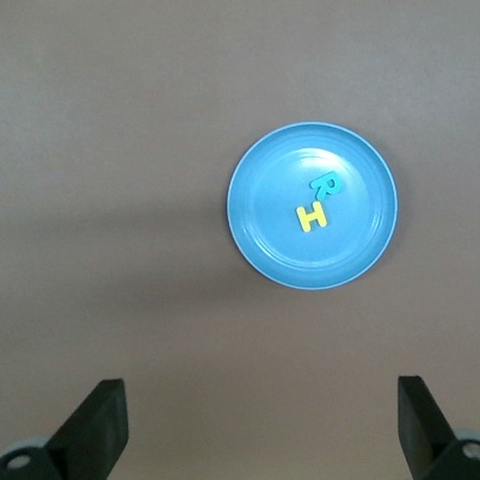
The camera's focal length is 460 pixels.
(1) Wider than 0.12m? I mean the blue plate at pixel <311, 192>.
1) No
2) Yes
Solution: 2
